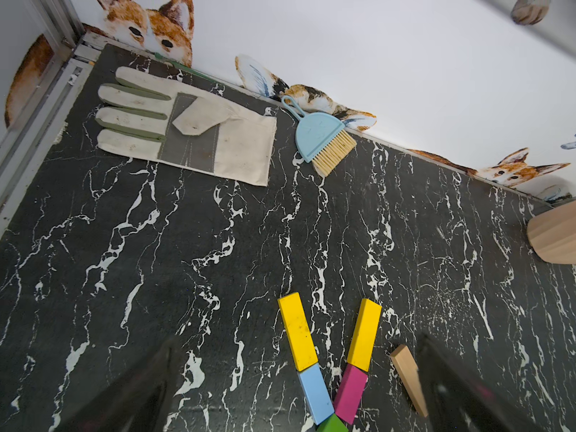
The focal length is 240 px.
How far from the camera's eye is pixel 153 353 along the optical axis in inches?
3.26

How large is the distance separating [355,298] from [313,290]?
74mm

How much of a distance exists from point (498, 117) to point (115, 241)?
66.0 centimetres

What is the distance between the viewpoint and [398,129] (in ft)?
1.635

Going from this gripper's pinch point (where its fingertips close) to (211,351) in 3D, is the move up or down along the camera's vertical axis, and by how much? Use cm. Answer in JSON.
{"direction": "down", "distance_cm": 11.0}

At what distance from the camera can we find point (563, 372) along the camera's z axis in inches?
18.23

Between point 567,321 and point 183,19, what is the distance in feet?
3.065

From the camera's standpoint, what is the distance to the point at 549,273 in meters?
0.533

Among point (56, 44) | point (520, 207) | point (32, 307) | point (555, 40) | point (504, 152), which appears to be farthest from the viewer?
point (520, 207)

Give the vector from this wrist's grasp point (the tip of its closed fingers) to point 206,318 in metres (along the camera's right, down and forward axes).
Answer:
(-0.109, 0.074, 0.224)

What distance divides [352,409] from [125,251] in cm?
35.3

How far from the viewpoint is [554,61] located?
1.101 feet

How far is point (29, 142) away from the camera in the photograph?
329 millimetres

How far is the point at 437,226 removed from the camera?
47.5cm

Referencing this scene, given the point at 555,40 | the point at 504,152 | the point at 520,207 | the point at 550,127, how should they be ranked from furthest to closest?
the point at 520,207, the point at 504,152, the point at 550,127, the point at 555,40

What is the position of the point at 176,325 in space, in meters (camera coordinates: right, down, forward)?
(-0.137, 0.126, 0.309)

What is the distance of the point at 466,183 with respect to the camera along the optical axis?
53.8 cm

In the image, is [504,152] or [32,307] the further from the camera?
[504,152]

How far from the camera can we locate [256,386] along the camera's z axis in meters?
0.314

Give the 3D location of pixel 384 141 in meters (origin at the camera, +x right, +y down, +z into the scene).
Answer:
(0.214, -0.154, 0.520)

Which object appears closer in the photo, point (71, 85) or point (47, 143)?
point (47, 143)

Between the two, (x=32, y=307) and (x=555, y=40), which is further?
(x=555, y=40)

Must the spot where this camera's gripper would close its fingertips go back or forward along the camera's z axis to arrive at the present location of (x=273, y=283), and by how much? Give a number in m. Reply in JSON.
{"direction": "forward", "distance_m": 0.259}

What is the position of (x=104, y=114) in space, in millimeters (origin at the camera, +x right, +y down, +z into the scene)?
(-250, -130, 341)

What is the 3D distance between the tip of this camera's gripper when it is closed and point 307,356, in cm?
26.5

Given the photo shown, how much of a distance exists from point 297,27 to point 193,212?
0.301 m

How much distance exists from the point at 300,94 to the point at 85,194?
368mm
